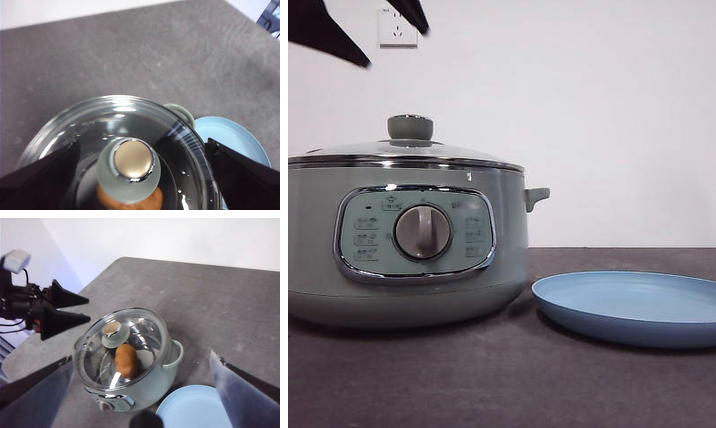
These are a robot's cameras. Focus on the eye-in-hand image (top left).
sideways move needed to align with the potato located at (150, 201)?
Right by 1.0 centimetres

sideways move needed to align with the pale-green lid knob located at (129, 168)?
Left by 1.4 centimetres

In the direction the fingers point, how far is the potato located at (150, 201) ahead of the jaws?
8.6 centimetres

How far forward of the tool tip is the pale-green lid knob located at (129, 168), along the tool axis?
4.6 centimetres

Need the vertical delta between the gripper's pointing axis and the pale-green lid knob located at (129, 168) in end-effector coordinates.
Down by 5.5 centimetres

